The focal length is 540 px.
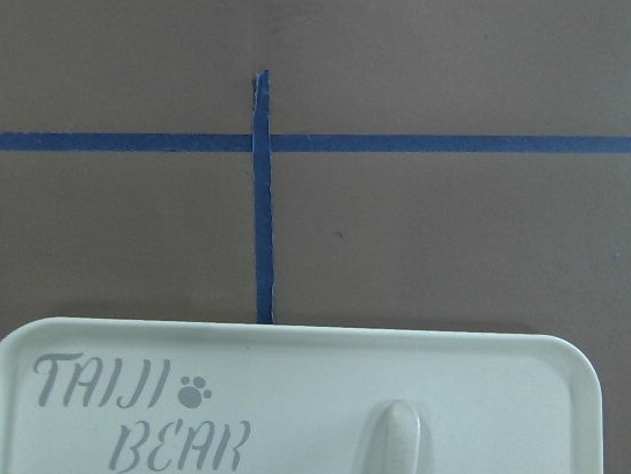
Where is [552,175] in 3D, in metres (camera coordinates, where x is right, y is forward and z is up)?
(0.138, 0.318, 0.036)

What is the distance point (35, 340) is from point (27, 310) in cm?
1.7

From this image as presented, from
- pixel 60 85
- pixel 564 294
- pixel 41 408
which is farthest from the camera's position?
pixel 564 294

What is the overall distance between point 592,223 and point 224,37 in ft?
0.77

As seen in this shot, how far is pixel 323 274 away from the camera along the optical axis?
0.946 ft

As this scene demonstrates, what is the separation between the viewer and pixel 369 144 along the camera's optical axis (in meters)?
0.30

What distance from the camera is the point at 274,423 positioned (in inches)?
10.66

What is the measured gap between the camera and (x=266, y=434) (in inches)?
10.60

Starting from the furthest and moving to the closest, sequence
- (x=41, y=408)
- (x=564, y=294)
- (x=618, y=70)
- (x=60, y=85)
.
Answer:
1. (x=618, y=70)
2. (x=564, y=294)
3. (x=60, y=85)
4. (x=41, y=408)

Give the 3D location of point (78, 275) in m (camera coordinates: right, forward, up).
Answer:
(-0.119, 0.266, -0.019)

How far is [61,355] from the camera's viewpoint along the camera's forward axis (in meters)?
0.26

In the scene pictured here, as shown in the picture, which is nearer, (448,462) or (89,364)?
(89,364)

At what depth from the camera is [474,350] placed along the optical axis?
0.29 m

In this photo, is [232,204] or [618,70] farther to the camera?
[618,70]

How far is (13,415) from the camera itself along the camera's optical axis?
249 millimetres

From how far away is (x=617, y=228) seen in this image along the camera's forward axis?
32.1 cm

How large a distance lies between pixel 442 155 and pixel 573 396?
15.0 centimetres

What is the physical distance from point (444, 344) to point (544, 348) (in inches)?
2.19

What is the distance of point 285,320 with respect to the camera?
0.28 m

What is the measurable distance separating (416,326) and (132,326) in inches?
5.82

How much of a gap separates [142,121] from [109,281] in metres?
0.09

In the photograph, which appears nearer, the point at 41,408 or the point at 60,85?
the point at 41,408

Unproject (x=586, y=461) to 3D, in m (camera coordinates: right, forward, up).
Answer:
(0.145, 0.294, -0.121)
